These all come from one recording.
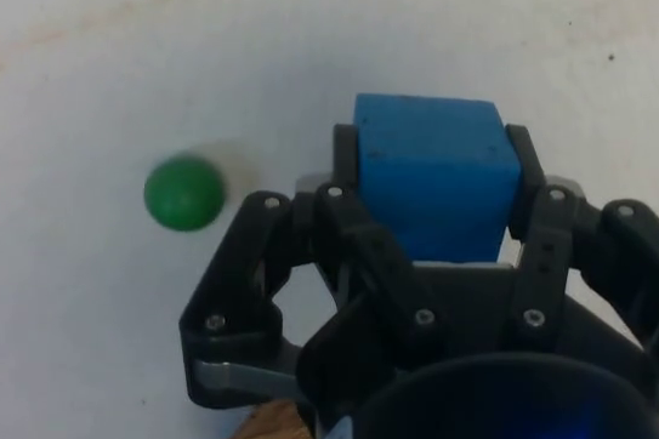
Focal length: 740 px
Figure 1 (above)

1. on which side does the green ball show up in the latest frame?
left
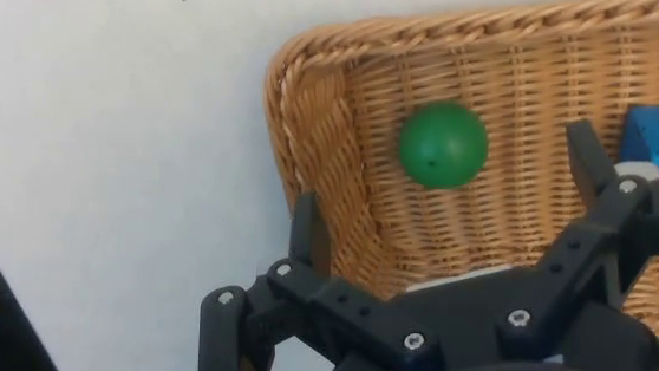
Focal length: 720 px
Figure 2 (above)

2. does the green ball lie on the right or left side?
right
